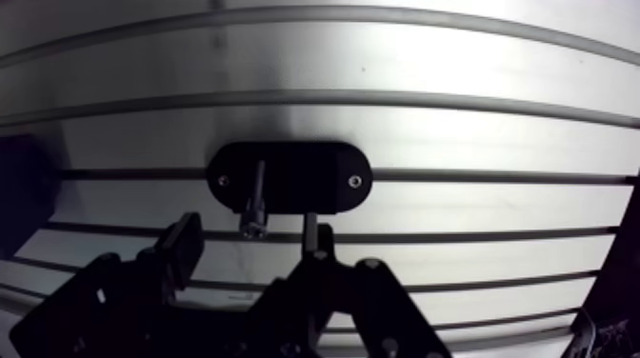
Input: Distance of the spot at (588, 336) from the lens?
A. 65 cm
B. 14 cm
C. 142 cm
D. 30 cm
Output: D.
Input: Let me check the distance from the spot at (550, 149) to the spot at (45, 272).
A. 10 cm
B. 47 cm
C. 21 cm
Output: B.
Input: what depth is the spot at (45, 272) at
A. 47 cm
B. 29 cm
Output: B.
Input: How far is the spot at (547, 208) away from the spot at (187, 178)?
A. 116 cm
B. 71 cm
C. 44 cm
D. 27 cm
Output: D.
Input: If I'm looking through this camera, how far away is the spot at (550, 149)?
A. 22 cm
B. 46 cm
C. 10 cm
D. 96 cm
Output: A.
